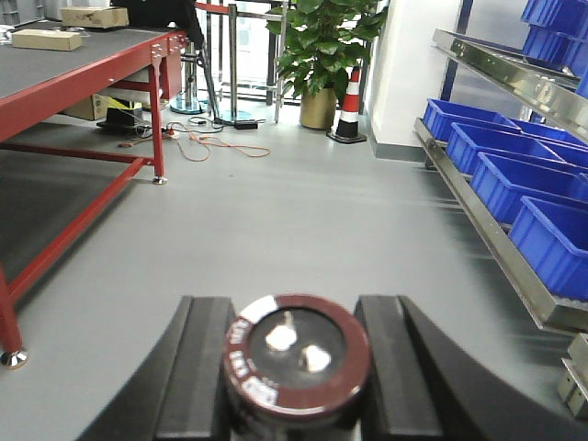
[INFO] camera range to the stainless shelf located at x=514, y=79: 5.7 ft
[INFO] the cylindrical capacitor located at x=298, y=354 depth: 0.3 ft
[INFO] estimated depth of the point at x=448, y=288: 6.2 ft
[INFO] the point at x=432, y=118 camera range: 8.6 ft
[INFO] the point at x=353, y=247 depth: 6.9 ft
